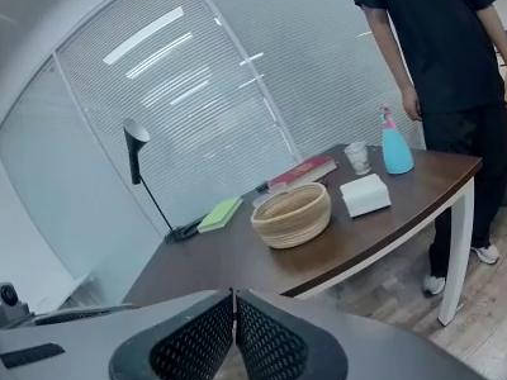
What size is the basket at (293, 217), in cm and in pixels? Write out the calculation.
Actual size ≈ 18.6 cm
Opposite edges: (258, 234), (330, 199)
Size in pixels = √((330 − 258)² + (234 − 199)²) = 80 px
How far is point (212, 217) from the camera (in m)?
0.899
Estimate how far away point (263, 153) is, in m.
1.145
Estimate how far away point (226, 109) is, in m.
1.078
